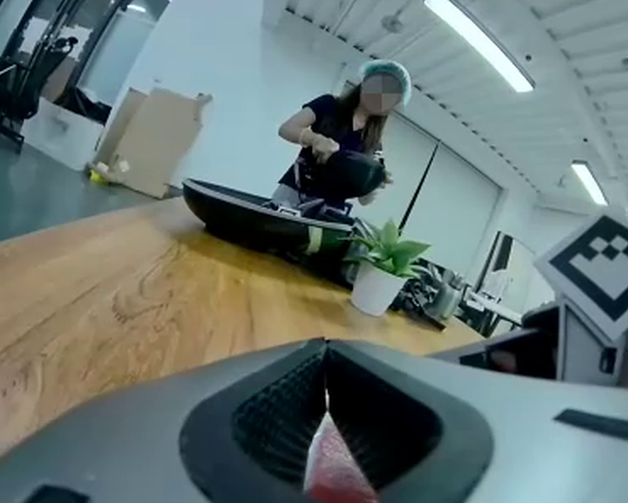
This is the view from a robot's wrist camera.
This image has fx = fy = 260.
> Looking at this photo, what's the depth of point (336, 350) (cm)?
Approximately 10.0 cm.
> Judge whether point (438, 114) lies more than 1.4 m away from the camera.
Yes
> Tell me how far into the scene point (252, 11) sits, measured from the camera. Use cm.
Its depth is about 212.7 cm.
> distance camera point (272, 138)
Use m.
Roughly 2.703 m from the viewpoint.
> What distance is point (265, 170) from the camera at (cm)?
Estimated at 279.0 cm.
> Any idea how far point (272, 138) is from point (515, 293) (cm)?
I'd say 444.8 cm.
